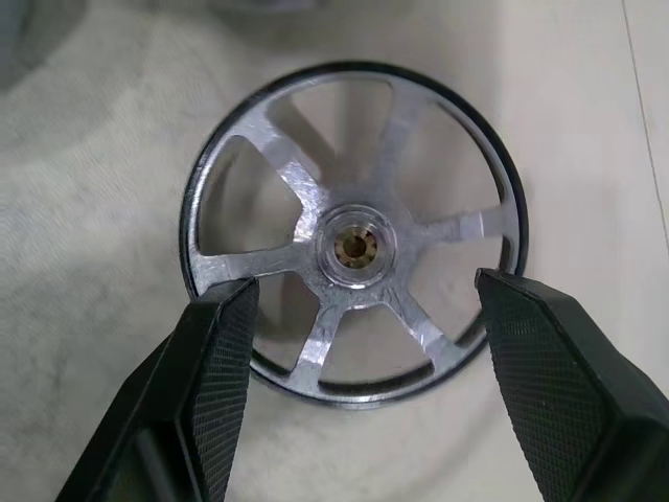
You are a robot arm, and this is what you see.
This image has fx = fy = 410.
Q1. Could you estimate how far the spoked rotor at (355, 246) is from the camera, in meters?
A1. Estimated at 0.102 m.

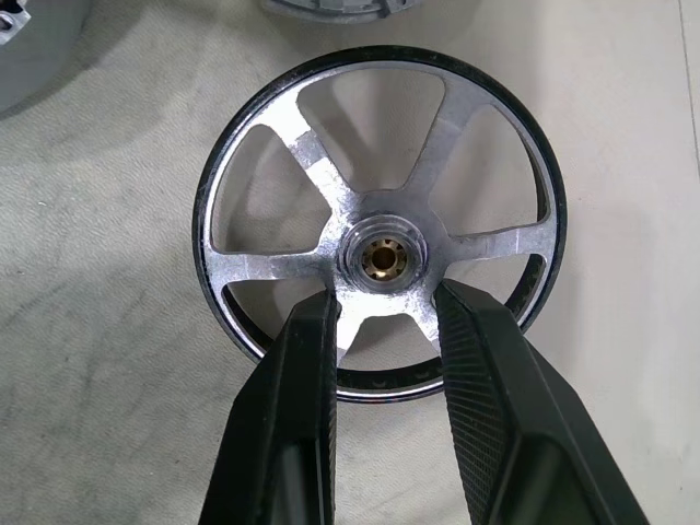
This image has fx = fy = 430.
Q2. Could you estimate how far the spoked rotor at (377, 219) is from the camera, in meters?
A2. Estimated at 0.093 m.

